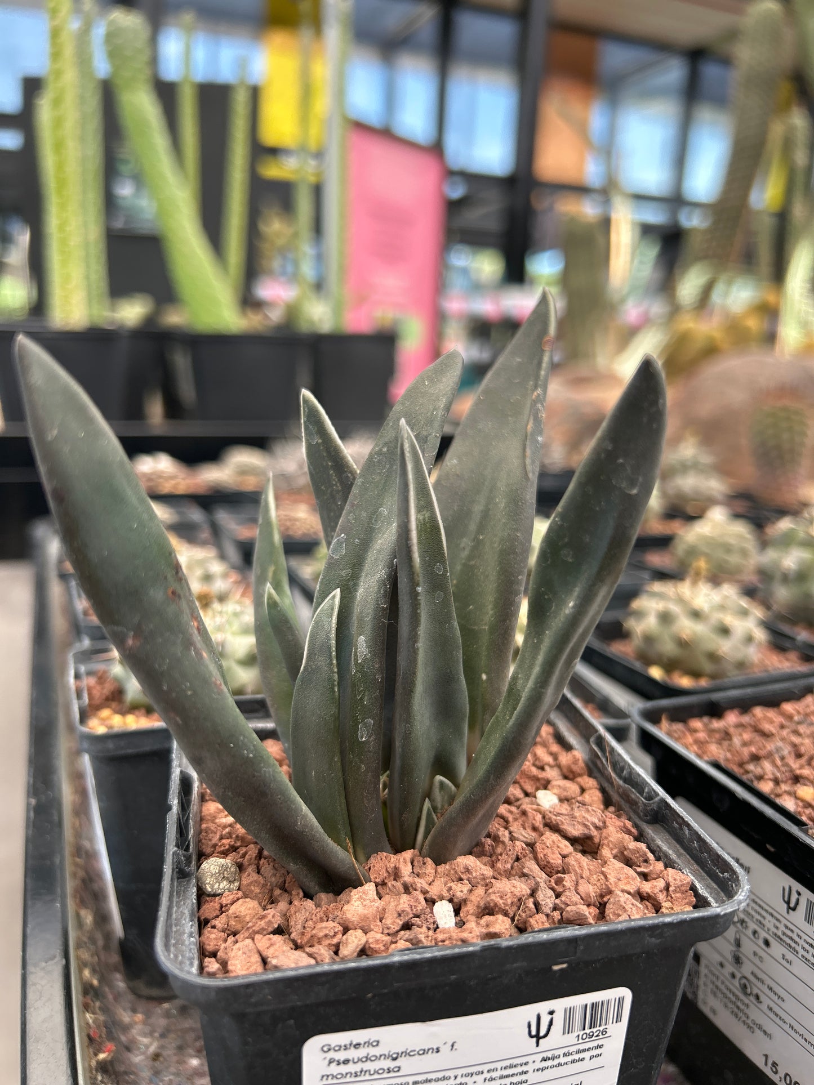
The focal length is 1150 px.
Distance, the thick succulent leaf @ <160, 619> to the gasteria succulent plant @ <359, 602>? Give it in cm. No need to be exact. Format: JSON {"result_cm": 5}
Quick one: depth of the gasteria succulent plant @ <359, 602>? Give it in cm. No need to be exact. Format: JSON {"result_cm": 24}
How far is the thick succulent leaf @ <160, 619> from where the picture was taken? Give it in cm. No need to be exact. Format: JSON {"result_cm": 21}
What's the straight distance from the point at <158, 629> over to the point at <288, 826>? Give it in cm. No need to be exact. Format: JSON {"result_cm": 5}
